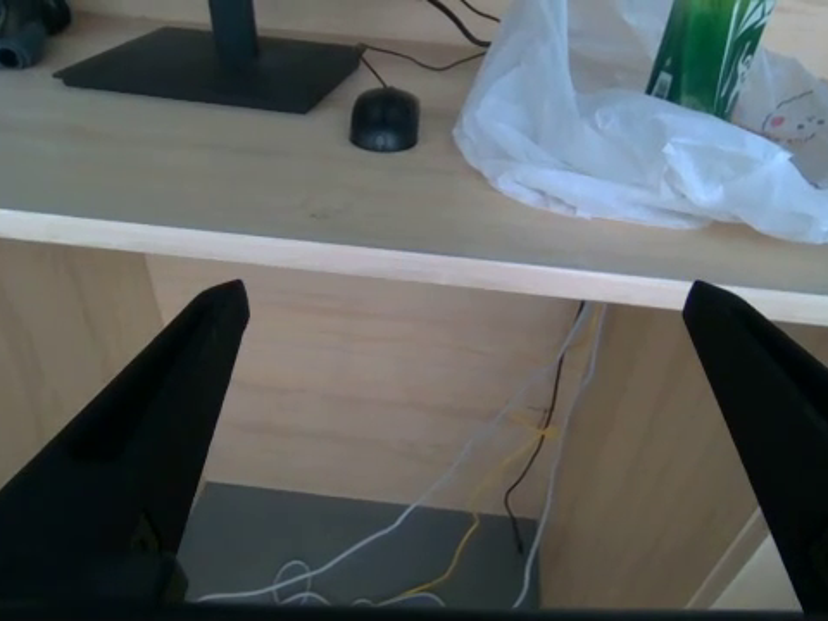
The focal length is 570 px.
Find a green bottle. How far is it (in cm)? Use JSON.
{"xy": [715, 26], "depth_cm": 35.9}
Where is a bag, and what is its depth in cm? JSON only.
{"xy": [585, 147], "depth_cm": 32.8}
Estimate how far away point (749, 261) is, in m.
0.317
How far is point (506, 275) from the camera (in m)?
0.303
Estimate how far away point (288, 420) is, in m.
1.081
